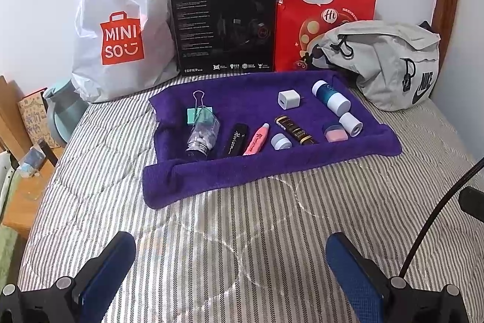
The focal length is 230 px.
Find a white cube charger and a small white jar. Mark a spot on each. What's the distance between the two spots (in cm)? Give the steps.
White cube charger: pixel (289, 98), depth ≈ 36.6 cm
Small white jar: pixel (280, 141), depth ≈ 30.4 cm
Gap in the image plane ≈ 8.6 cm
Depth gap = 36.6 − 30.4 = 6.2 cm
Total distance = √(gap in the image plane² + depth gap²) = √(8.6² + 6.2²) = 10.6 cm
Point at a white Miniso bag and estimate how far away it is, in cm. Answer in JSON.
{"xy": [119, 33], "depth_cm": 32.8}
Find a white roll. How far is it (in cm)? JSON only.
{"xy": [350, 125], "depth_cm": 32.3}
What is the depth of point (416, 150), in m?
0.317
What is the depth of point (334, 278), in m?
0.203
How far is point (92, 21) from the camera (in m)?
0.315
